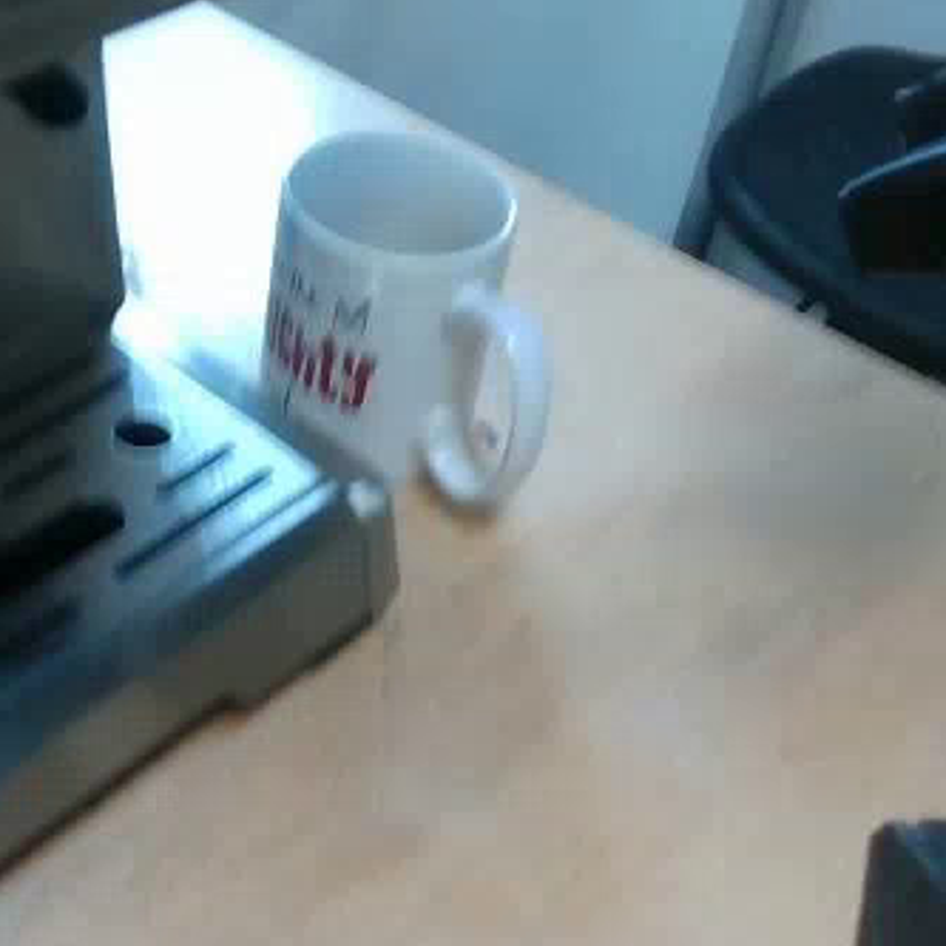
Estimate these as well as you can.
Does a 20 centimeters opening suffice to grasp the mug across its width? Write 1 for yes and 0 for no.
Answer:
1
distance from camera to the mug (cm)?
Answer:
About 56 centimeters
